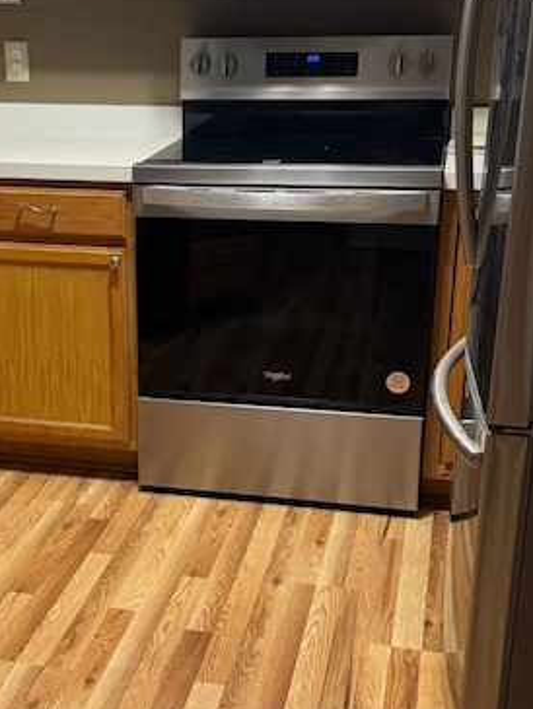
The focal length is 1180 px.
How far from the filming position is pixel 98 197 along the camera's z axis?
9.82ft

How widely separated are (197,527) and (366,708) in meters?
0.84

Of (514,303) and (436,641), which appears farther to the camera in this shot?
(436,641)

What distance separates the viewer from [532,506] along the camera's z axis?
1.94 metres

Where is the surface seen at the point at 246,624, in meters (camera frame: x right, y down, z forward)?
(-0.05, 0.58, 2.55)

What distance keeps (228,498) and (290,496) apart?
169mm

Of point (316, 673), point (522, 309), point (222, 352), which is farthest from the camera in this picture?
point (222, 352)

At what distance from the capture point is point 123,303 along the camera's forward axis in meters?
3.08

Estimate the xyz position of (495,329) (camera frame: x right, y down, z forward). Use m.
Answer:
(0.36, -0.04, 1.92)

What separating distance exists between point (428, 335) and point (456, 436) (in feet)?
3.01

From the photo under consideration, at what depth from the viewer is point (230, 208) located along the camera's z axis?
2912 mm

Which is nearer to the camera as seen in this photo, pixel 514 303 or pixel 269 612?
pixel 514 303

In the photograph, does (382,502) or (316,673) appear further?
(382,502)

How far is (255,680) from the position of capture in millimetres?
2354

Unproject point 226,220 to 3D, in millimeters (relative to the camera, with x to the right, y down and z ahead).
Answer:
(-101, -330, 2934)

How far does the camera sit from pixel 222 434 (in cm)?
312

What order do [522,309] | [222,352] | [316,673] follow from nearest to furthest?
[522,309], [316,673], [222,352]

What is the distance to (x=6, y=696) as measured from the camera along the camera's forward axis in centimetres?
225

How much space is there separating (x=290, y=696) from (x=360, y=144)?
155cm

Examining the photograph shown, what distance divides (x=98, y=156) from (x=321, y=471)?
101cm

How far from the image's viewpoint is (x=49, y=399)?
3177 mm

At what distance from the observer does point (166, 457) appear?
3164 mm

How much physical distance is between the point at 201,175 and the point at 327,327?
490mm
